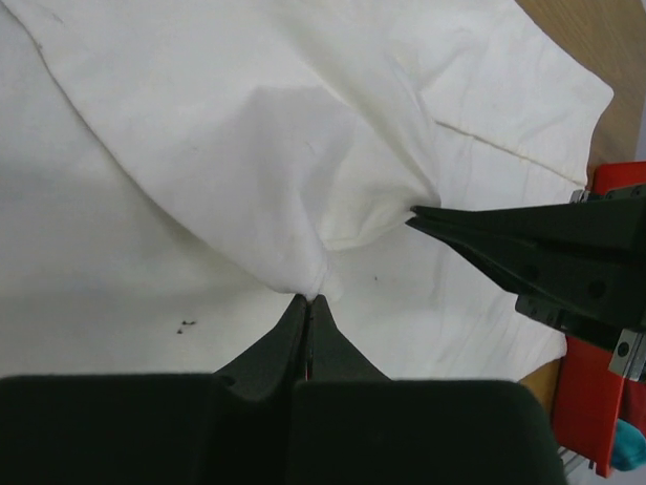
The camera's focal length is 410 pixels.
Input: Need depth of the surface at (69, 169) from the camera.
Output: 15.0cm.
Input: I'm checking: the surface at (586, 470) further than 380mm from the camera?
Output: yes
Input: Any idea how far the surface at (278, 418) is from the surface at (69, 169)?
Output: Estimated: 14.2cm.
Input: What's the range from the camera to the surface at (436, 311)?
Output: Approximately 33.4cm.
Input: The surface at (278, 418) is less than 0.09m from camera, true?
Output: yes
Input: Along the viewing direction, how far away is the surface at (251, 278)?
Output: The depth is 20.8cm.
